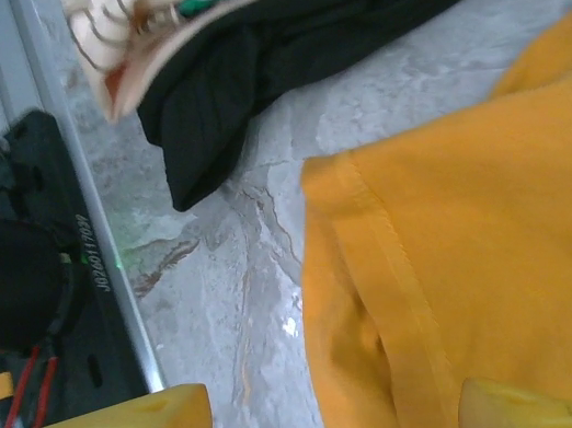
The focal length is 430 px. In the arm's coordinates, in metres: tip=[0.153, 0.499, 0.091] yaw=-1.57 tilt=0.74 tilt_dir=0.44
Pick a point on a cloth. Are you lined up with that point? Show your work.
Cloth: pixel (495, 242)
Going straight down, the gripper lands at: (390, 378)
Offset right in the image ≈ 0.036 m
Offset up in the image ≈ 0.042 m
Image right, in the arm's axes = (cos(yaw), sin(yaw)) = (cos(-1.57), sin(-1.57)) = (0.001, -1.000)
Image up, in the arm's axes = (-sin(yaw), cos(yaw)) = (1.000, 0.001)
Move = offset right × image right + offset up × image up = 0.036 × (0.001, -1.000) + 0.042 × (1.000, 0.001) = (0.042, -0.036) m
Goal = tip + move = (0.153, 0.499) + (0.042, -0.036) = (0.195, 0.463) m
Length of the move = √(0.042² + (-0.036)²) = 0.055 m
Lined up (within 0.02 m)? 0.055 ≥ 0.02, so no
